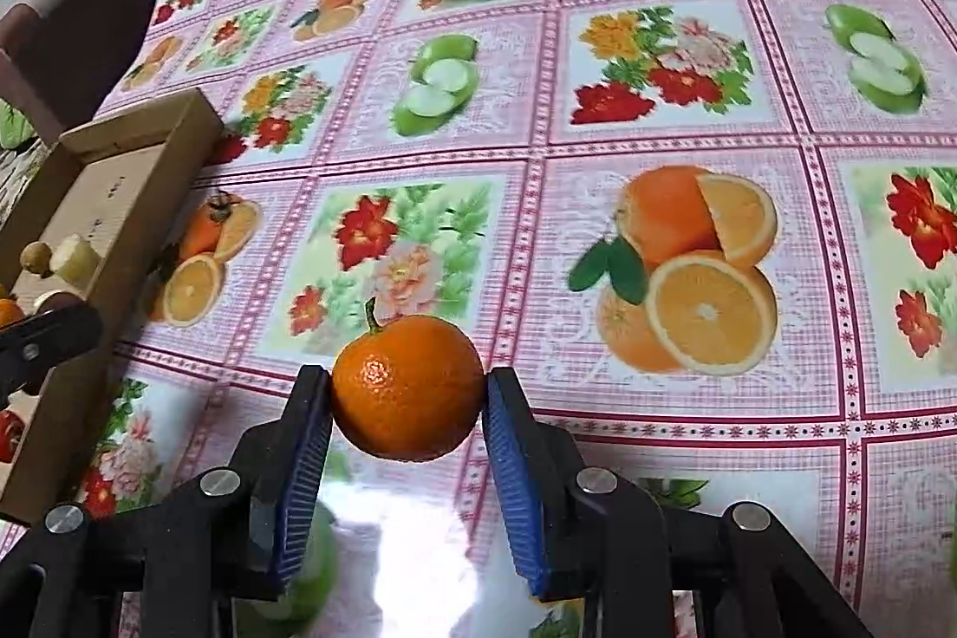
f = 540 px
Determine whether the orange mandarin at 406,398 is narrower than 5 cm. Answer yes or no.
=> Yes.
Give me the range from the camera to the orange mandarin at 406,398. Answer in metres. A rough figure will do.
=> 0.11
